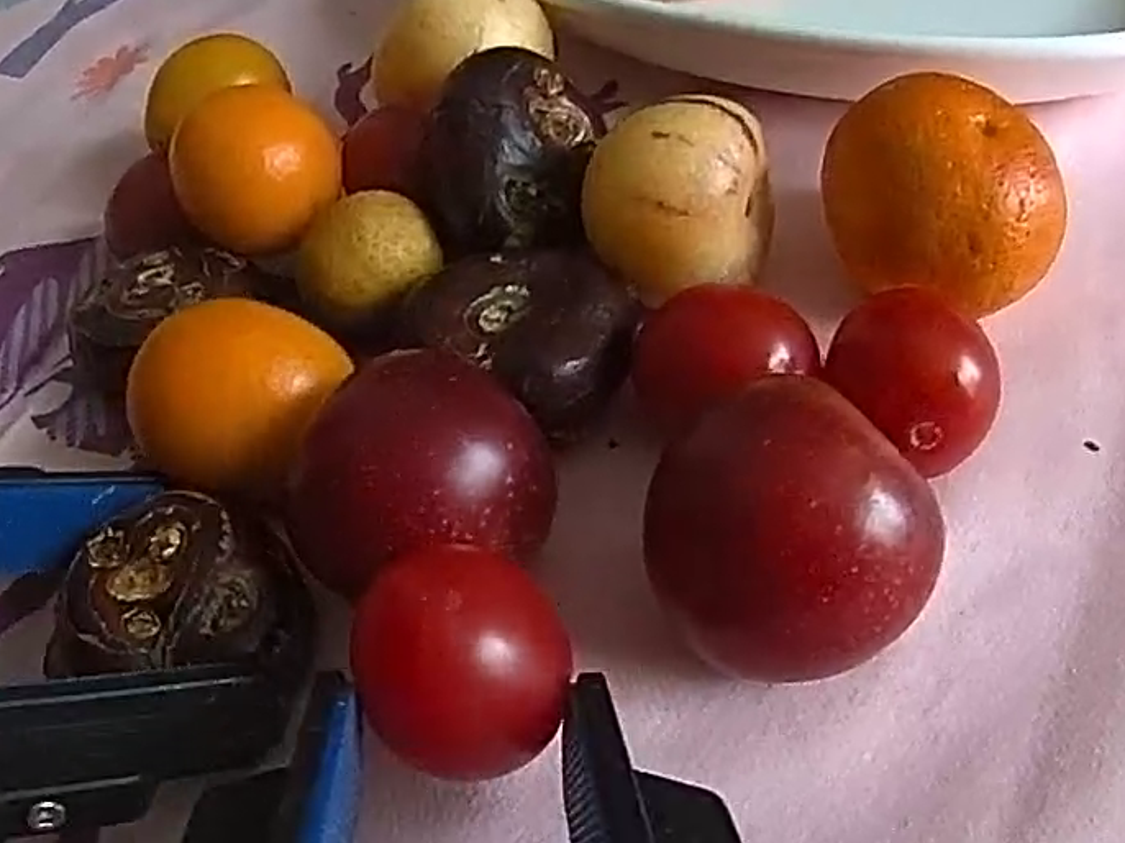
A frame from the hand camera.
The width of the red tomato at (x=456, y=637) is 26 millimetres.
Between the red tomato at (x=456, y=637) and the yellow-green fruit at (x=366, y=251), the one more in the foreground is the red tomato.
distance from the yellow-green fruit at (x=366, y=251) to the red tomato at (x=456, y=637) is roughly 95 millimetres
